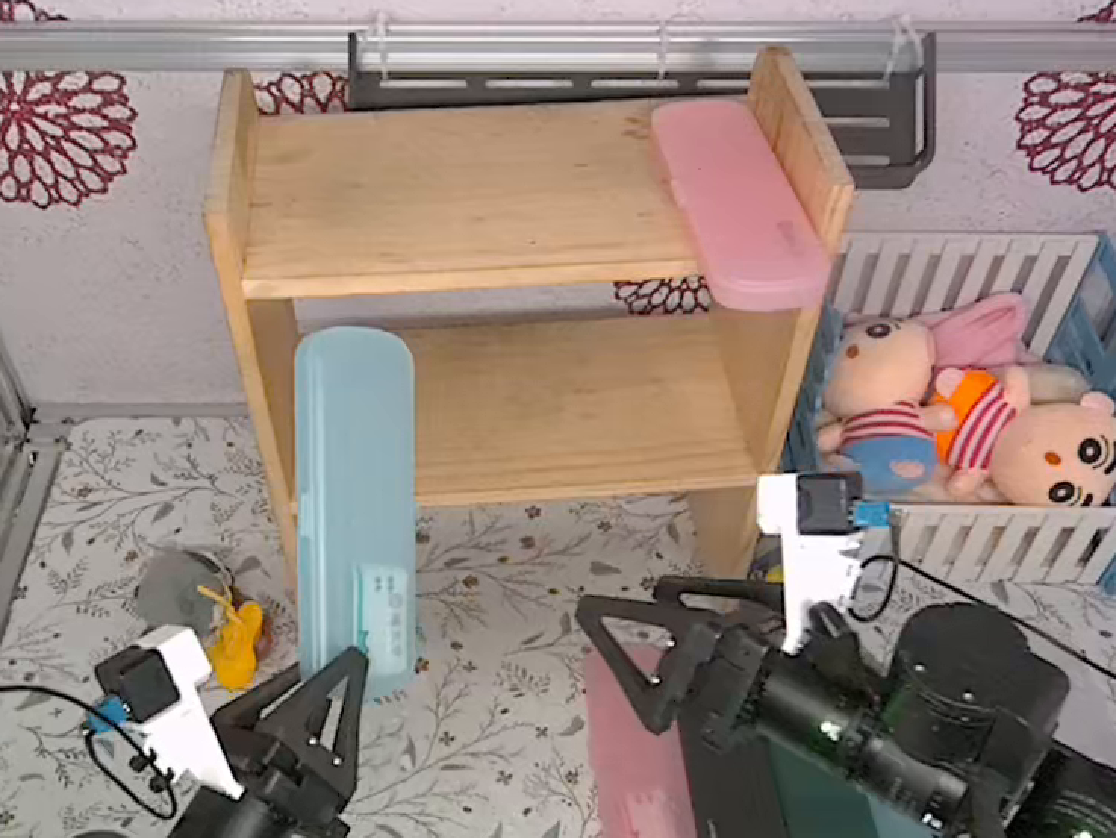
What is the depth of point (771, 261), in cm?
70.6
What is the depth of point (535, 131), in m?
0.832
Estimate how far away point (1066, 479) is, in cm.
101.8
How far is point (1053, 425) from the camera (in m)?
1.032
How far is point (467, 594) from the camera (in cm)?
108.4
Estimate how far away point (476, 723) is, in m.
1.002
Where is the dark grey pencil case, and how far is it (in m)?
(736, 778), 0.943 m
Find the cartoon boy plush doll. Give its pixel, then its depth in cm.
(994, 437), 105.4 cm
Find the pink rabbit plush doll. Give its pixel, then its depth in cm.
(885, 372), 107.0 cm
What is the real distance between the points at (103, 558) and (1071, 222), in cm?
102.3
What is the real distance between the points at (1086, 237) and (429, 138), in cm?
70.5
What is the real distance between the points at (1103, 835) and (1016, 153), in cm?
78.2
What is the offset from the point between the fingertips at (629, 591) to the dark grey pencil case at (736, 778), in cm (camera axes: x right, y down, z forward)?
12.6, 17.6, 30.3
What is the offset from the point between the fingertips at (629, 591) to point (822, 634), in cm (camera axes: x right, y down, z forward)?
9.6, 1.9, -4.9
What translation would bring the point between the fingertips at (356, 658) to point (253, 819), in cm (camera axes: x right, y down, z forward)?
-4.6, 7.6, -6.7
